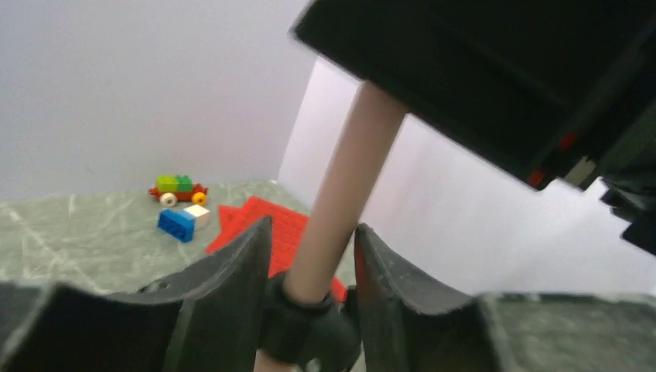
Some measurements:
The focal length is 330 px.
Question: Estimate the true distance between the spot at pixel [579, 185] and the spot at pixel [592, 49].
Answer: 41 millimeters

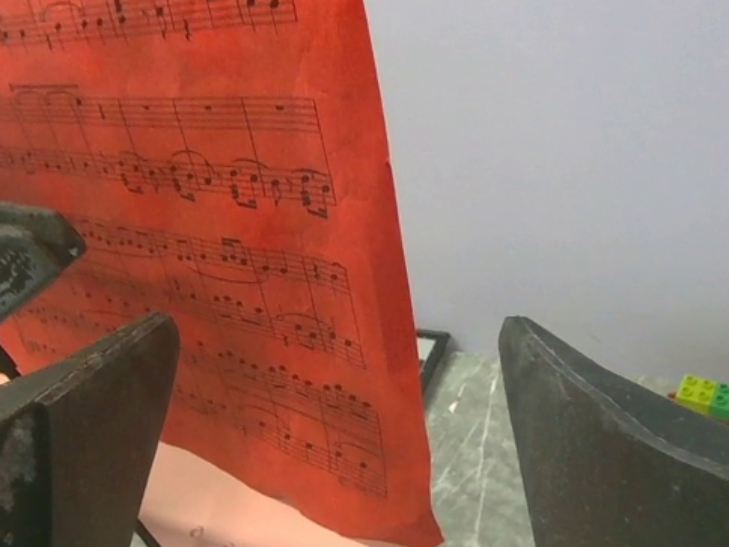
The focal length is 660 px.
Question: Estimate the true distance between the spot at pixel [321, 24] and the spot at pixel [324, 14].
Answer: 2 millimeters

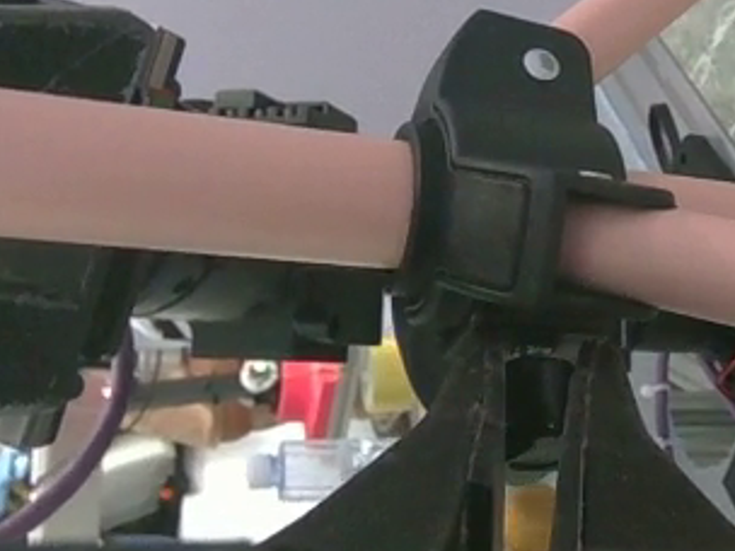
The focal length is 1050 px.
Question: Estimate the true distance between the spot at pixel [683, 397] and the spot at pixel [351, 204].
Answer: 454 millimeters

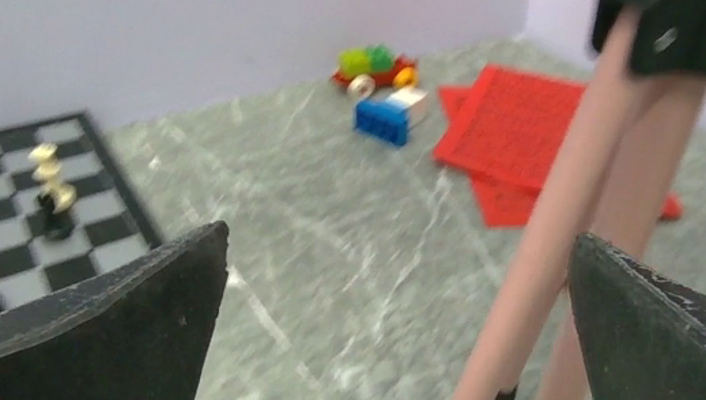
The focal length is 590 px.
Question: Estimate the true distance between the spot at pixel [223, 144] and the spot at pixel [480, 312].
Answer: 339 millimeters

